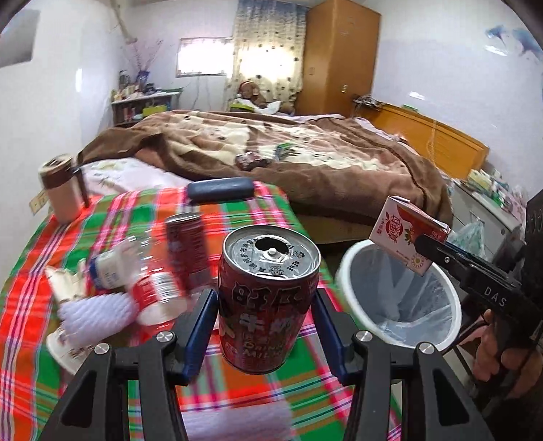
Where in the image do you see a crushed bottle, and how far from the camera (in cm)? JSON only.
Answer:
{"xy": [152, 286], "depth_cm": 18.6}

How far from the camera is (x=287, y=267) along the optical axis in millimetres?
97

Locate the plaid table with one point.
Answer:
[33,289]

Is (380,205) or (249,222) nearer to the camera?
(249,222)

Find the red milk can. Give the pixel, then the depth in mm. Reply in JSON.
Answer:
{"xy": [268, 300], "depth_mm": 90}

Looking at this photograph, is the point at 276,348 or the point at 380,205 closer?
the point at 276,348

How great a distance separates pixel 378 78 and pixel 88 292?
2566mm

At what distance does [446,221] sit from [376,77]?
178.4 cm

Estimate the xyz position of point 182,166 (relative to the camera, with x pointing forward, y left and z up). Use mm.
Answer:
(663, 283, 175)

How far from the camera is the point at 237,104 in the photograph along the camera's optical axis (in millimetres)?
2296

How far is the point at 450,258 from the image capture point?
0.449 ft

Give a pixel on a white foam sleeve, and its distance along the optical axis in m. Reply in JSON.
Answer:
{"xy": [98, 311], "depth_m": 0.148}

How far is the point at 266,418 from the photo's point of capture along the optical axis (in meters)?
0.143

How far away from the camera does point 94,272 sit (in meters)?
0.203

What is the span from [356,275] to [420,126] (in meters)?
1.569

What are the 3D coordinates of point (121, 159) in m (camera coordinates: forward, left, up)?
(0.719, 0.592, 0.252)

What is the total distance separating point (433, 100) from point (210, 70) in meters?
2.335

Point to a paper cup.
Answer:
[65, 347]

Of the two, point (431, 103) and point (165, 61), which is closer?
point (431, 103)

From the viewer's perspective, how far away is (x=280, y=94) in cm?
242.9

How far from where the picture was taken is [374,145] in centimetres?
127.0

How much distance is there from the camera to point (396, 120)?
1.536 metres
